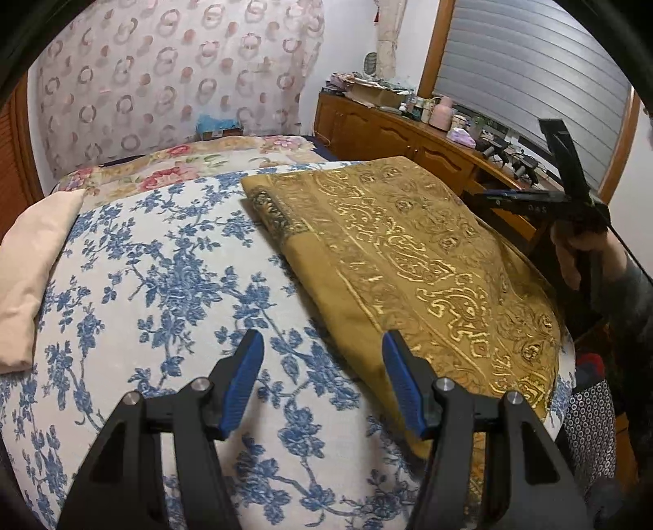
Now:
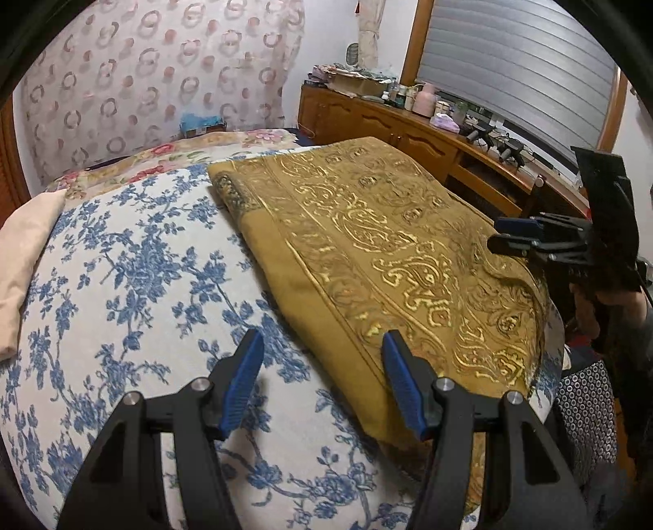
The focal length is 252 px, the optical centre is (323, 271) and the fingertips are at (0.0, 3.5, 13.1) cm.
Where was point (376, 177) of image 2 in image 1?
[411, 201]
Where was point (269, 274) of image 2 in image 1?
[320, 302]
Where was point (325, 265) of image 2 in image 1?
[376, 297]
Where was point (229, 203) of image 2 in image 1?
[270, 222]
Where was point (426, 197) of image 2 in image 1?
[460, 226]
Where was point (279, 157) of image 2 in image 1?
[314, 173]
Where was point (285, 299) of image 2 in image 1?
[339, 329]
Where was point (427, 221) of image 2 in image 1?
[463, 251]
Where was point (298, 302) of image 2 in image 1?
[354, 334]
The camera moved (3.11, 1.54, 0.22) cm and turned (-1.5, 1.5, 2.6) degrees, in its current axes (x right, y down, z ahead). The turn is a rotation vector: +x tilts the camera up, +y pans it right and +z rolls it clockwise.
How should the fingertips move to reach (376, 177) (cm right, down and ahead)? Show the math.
Same point in image 1: (411, 201)
Lens distortion: too large to triangulate
Estimated depth ≈ 29.3 cm
Right of the camera ≈ 6.5 cm
Down from the camera ≈ -11.7 cm
Offset = (right, down, depth) - fingertips = (6.5, -11.7, 29.3) - (0.0, 3.5, 13.1) = (6.5, -15.2, 16.2) cm
If I closed now, would that point be between the fingertips? no
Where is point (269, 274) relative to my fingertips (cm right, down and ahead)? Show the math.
Same point in image 1: (320, 302)
Lens distortion: small
Without the rotation = (320, 302) rotated by (1.5, -1.5, -2.6) degrees = (315, 296)
Shift in x = 315 - 269 = 46 px
Pixels from centre = 315 - 323 = -8 px
Depth = (focal length × move right - pixels from centre × move ahead) / shift = (252 × 3.11 - (-8) × 0.22) / 46 = (783.72 - (-1.76)) / 46 = 785.48 / 46 = 17.1 cm
Right of the camera = (x - centre x) × depth / focal length = (269 - 323) × 17.1 / 252 = -3.7 cm
Down from the camera = (y - centre y) × depth / focal length = (274 - 271) × 17.1 / 252 = 0.2 cm
Offset = (right, down, depth) - fingertips = (-3.7, 0.2, 17.1) - (0.0, 3.5, 13.1) = (-3.7, -3.3, 4.0) cm
If I closed now, would that point be between the fingertips? no
